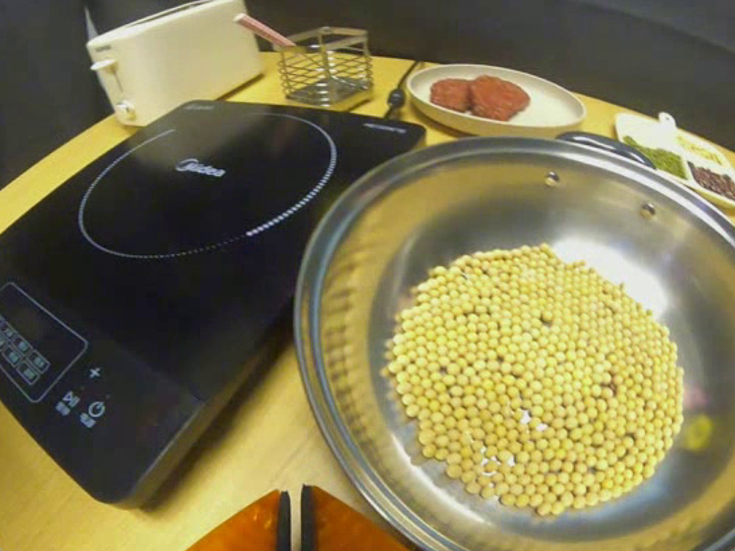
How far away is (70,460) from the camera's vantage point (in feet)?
0.448

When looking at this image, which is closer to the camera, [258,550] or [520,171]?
[258,550]

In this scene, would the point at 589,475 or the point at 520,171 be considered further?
the point at 520,171

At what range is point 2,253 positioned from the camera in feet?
0.772

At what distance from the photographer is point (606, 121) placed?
472mm

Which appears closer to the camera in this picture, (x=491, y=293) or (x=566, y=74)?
(x=491, y=293)

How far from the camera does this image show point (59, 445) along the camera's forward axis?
141 millimetres

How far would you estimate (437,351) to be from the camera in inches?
8.37

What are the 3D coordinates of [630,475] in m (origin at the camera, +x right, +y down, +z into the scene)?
(0.133, 0.100, 0.158)

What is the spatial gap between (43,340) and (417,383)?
7.83 inches

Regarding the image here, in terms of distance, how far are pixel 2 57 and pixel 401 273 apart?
43.50 inches

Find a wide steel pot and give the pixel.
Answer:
(716, 268)

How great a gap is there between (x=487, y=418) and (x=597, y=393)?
64 mm

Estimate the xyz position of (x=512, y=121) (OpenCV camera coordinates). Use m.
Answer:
(0.166, -0.193, 0.434)

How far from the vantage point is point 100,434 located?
14.8 centimetres

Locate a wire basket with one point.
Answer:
[327, 63]

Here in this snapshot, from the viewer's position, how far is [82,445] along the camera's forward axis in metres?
0.143

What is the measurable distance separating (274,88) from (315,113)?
0.759 feet

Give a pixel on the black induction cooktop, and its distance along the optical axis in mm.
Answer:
(159,254), 228 mm

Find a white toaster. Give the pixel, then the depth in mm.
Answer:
(172, 55), 414 mm

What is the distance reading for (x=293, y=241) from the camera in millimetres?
234

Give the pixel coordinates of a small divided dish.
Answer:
(683, 167)
